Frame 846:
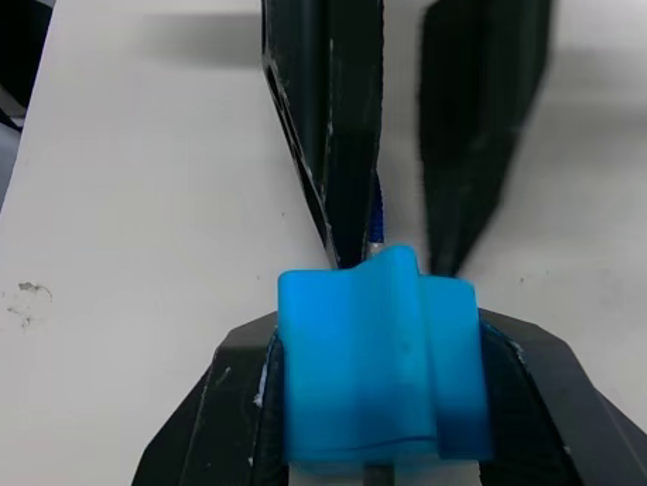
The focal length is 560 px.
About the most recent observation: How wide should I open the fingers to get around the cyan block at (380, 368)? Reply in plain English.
The physical width of the cyan block at (380, 368) comes out to 0.028 meters.
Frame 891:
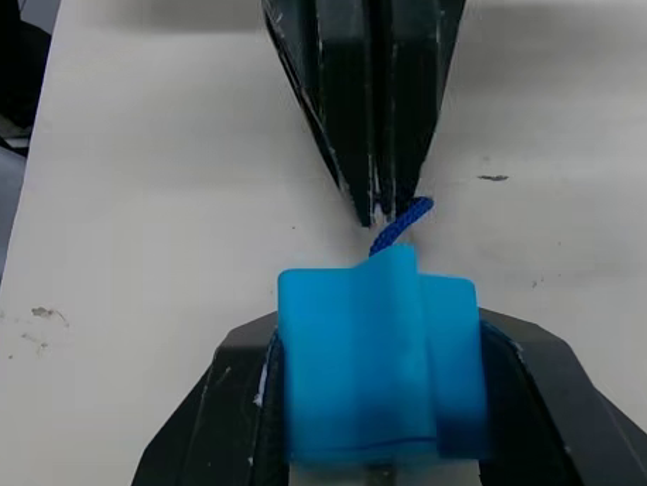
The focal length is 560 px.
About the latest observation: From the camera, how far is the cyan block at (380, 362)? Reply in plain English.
Relative to the camera, the cyan block at (380, 362) sits at a depth of 0.078 meters.
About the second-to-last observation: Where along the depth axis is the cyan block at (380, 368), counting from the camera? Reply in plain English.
The cyan block at (380, 368) has a depth from the camera of 0.075 meters.
